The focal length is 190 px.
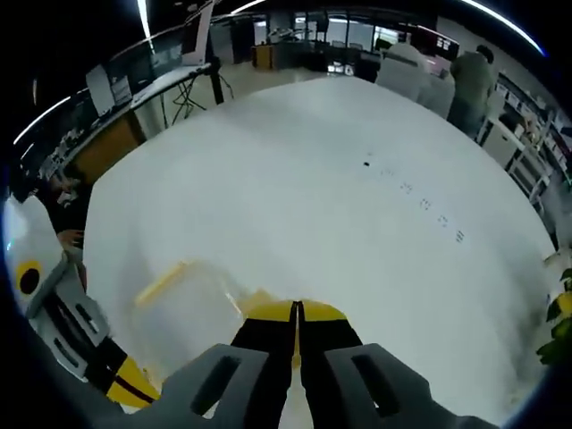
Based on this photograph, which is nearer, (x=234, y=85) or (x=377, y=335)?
(x=377, y=335)

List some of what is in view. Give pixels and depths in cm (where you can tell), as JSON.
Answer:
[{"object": "potted plant", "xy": [563, 313]}, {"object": "big white table", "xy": [357, 223], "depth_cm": 24.0}, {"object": "container", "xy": [183, 313], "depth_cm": 17.4}]

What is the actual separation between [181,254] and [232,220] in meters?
0.086

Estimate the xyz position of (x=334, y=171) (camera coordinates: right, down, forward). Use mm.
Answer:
(67, -75, 298)

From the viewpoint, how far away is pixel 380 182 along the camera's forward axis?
0.283 m

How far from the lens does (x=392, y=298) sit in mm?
182

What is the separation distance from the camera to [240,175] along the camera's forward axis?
297mm

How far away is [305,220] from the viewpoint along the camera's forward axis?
24.5cm

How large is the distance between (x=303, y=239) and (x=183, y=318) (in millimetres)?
177

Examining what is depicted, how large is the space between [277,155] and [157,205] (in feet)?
0.761

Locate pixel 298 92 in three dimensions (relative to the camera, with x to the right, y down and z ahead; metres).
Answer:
(0.018, -0.418, 0.535)

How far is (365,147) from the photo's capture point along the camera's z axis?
1.119 ft

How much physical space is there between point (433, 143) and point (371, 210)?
34.7 cm

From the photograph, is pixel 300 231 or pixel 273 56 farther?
pixel 273 56

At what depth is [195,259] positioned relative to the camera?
0.213 m

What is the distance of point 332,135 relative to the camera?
364mm

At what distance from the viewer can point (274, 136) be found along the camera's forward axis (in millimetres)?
362

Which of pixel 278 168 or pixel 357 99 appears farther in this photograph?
pixel 357 99
